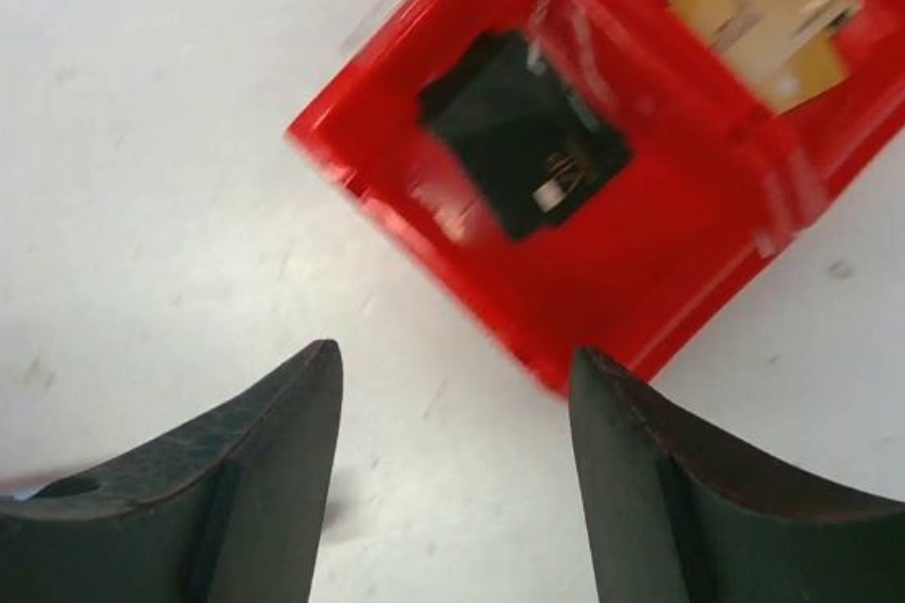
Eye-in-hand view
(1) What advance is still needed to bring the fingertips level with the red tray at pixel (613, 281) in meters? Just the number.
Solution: 0.13
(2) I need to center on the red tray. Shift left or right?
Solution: right
